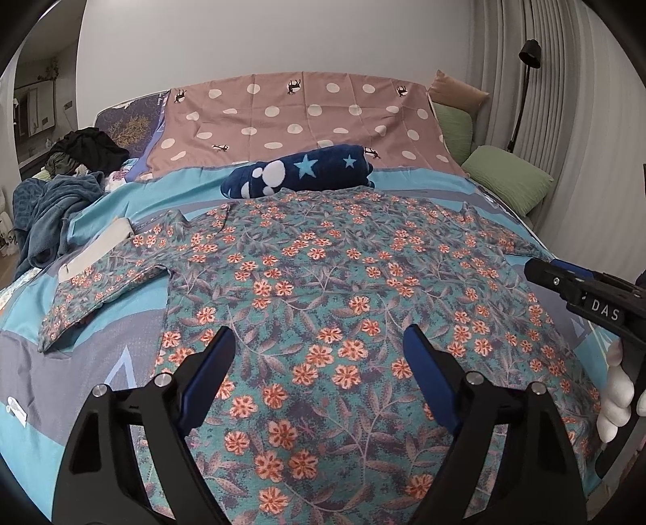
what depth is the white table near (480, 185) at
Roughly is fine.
not in the image
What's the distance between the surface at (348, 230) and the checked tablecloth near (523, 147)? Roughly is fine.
can't see any checked tablecloth
I want to know how far the pink polka-dot cloth near (298, 116) is from the camera. Roughly is fine.
1004 mm
